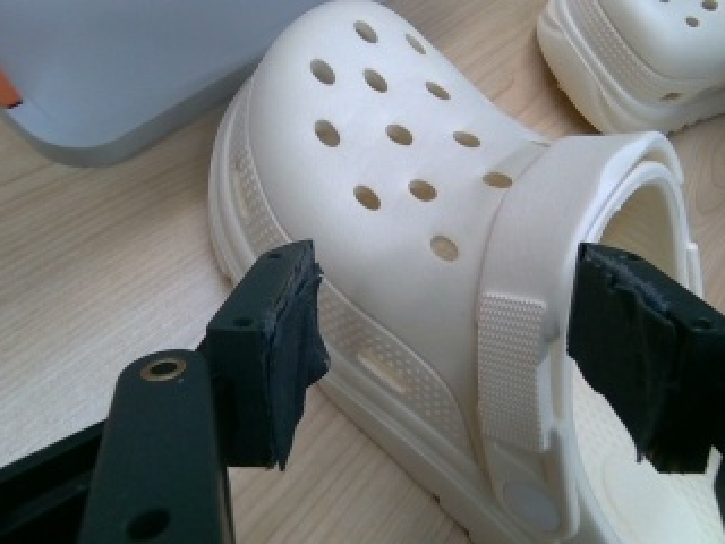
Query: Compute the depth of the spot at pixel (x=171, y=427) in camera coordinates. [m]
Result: 0.061 m
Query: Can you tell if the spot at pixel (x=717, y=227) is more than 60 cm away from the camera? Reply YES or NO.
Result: NO
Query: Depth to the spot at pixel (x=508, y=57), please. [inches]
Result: 11.0 in
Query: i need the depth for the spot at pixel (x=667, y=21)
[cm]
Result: 22.2 cm
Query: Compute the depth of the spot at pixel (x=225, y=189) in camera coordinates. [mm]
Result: 169 mm
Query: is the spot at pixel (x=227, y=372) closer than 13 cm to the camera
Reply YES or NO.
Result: YES
